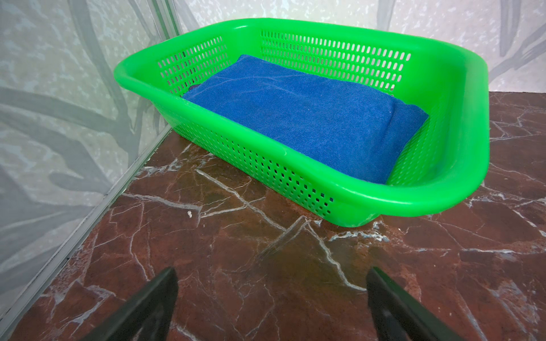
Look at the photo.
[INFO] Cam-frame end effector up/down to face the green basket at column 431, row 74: up
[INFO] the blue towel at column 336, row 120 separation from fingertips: 16.7 cm
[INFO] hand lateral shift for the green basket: 19.8 cm right
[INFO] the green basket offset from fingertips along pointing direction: 19.5 cm
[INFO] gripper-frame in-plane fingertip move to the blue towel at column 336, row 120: 7.2 cm right and 3.9 cm up
